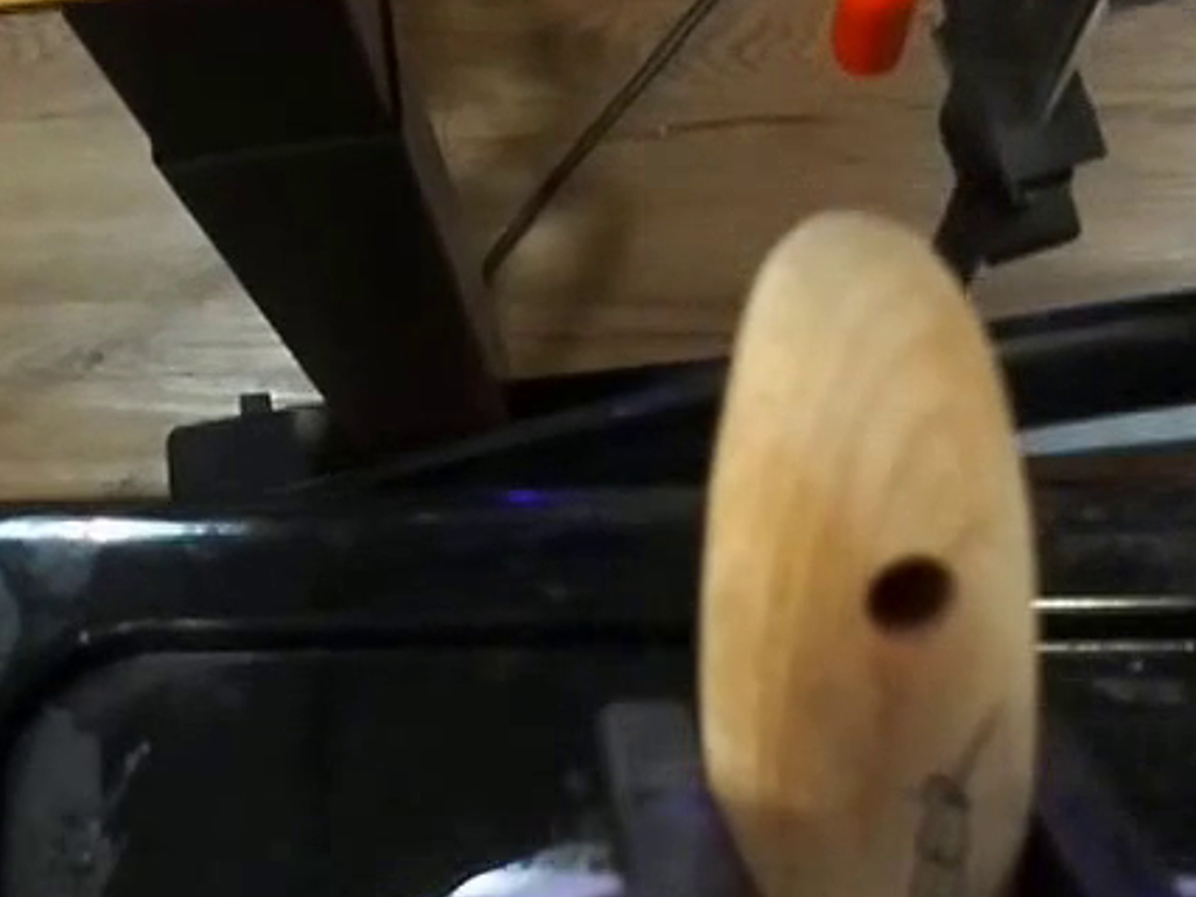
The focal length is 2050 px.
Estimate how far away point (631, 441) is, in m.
0.419
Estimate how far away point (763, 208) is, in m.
1.277
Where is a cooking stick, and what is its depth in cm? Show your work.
Pixel: (864, 452)
Endpoints: (701, 741), (1037, 741)
Size in pixels = 1037 − 701 = 336 px
Actual size ≈ 2.3 cm
Depth = focal length × actual size / size in pixels = 2050 × 2.3 / 336 = 14.0 cm
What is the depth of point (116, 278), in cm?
132.1
